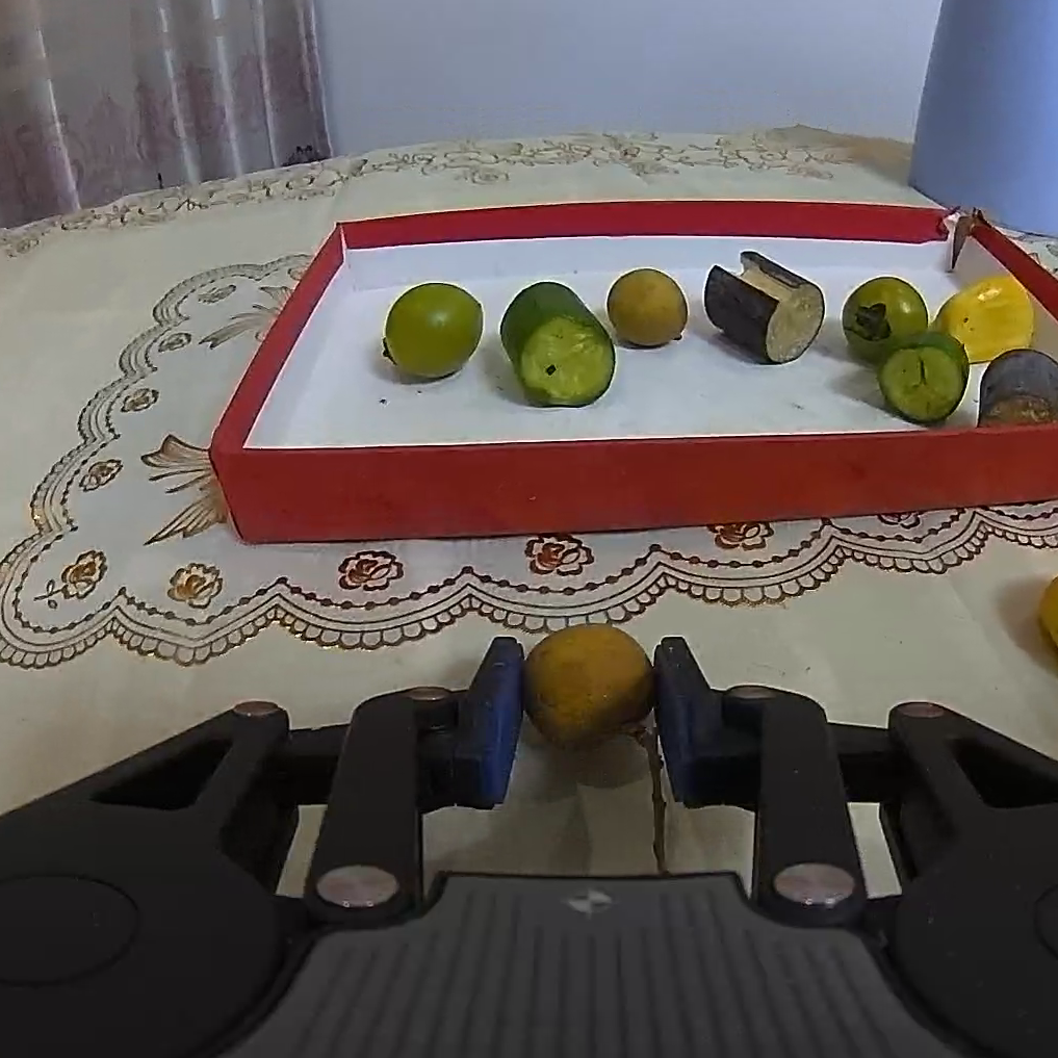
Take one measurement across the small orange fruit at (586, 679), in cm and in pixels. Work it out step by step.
True size ~ 2.2 cm
Opposite edges: (580, 626), (595, 744)
Apparent size = sqrt((595 - 580)**2 + (744 - 626)**2) = 119 px
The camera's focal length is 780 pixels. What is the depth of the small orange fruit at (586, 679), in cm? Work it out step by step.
Distance from the camera = focal length * true size / apparent size = 780 * 2.2 / 119 = 14.4 cm
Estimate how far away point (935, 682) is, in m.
0.176
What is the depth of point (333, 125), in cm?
122.3
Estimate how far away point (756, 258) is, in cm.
29.3
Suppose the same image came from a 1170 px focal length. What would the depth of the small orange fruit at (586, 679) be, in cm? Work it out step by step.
Distance from the camera = focal length * true size / apparent size = 1170 * 2.2 / 119 = 21.6 cm
